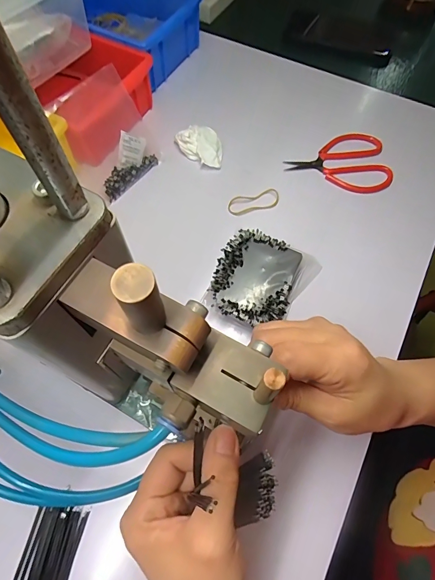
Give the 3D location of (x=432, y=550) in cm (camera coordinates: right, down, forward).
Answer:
(16.6, 20.0, 27.6)

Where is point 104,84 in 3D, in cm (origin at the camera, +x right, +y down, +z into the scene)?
(-11.0, -19.9, 34.7)

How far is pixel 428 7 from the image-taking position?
586 mm

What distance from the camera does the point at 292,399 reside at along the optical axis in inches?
8.69

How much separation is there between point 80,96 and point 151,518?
35.2 centimetres

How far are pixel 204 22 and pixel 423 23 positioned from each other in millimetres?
373

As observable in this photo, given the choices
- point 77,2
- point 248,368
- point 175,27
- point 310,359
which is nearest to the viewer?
point 248,368

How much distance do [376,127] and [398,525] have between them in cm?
47.7

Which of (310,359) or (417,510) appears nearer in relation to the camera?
(310,359)

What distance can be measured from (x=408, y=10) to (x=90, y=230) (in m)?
0.726

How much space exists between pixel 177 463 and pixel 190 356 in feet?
0.339

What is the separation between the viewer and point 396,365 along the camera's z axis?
0.281 m

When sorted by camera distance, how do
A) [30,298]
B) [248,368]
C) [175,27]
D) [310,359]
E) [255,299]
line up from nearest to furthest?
[30,298]
[248,368]
[310,359]
[255,299]
[175,27]

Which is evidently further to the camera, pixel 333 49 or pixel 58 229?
pixel 333 49

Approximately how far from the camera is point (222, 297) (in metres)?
0.317

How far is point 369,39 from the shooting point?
63.7cm

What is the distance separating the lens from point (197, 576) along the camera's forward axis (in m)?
0.176

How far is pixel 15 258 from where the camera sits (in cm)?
13.5

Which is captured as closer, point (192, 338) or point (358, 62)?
point (192, 338)

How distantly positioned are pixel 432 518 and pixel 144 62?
0.531 metres

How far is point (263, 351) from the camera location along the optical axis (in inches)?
6.07

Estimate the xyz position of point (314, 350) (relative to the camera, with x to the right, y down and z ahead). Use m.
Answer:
(0.056, 0.035, 0.209)

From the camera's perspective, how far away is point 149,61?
393 mm
